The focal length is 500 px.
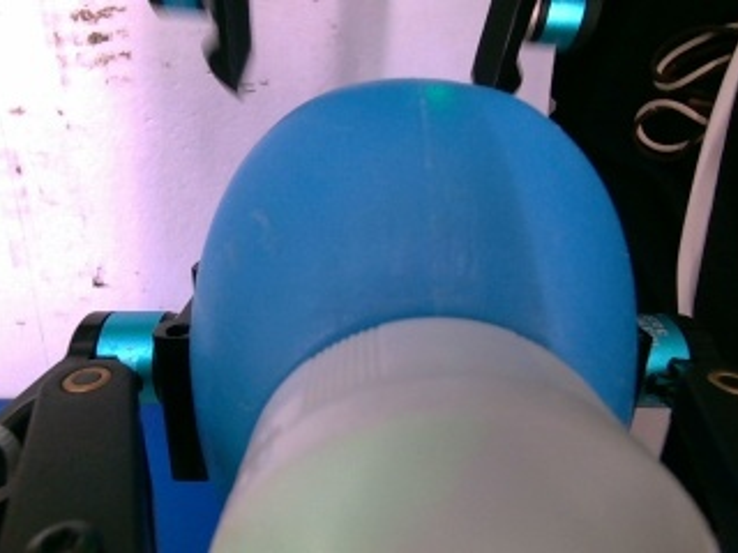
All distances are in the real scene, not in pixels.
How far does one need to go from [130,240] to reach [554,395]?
27.0cm

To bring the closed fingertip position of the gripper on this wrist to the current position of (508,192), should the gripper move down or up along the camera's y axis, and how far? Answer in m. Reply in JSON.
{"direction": "up", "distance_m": 0.021}

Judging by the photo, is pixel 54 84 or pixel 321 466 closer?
pixel 321 466

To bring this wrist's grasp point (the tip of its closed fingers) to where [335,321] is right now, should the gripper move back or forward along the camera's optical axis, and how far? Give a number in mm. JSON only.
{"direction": "back", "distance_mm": 35}

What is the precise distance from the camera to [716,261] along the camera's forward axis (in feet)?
1.23

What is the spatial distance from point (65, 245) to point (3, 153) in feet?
0.19

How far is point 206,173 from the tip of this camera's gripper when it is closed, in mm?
193

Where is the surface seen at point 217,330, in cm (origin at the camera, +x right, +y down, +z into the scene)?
(-2.7, 1.0, 8.7)

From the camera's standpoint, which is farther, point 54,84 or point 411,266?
point 54,84

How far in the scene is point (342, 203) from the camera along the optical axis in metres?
0.08

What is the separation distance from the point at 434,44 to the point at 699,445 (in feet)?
0.76

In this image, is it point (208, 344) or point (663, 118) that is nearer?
point (208, 344)

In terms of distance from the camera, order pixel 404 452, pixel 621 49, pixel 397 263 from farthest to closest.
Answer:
pixel 621 49 > pixel 397 263 > pixel 404 452

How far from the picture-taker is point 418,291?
0.08m

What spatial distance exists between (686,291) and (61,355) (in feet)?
1.44

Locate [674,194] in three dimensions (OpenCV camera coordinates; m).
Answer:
(0.220, -0.059, 0.375)

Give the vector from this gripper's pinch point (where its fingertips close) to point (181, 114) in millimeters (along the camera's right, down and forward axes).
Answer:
(-103, -94, 147)

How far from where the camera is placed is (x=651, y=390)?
10.4 cm

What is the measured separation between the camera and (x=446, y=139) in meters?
0.09

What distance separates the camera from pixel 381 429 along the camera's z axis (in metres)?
0.06

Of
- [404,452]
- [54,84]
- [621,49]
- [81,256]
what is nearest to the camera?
[404,452]

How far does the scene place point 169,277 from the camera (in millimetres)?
285

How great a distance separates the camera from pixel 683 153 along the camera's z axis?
14.70 inches

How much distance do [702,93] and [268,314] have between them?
15.46 inches

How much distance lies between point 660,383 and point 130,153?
264 mm

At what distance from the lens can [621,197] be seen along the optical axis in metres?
0.39

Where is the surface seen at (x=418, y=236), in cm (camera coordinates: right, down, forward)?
(0.8, -0.7, 8.1)
